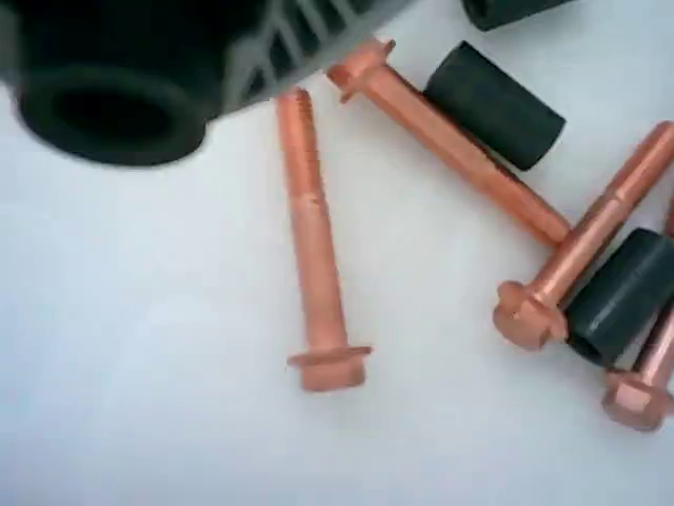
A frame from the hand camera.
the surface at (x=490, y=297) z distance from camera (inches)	10.4
